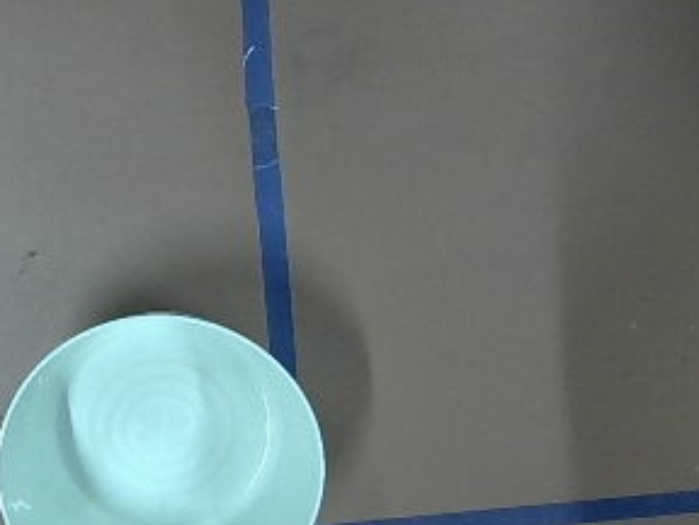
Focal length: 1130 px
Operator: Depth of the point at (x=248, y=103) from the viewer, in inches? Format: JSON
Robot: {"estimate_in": 16.6}
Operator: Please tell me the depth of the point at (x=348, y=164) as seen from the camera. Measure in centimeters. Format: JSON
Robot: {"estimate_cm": 43.2}
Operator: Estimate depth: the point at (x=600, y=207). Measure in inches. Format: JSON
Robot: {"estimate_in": 17.7}
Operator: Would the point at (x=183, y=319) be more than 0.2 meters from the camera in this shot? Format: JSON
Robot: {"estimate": true}
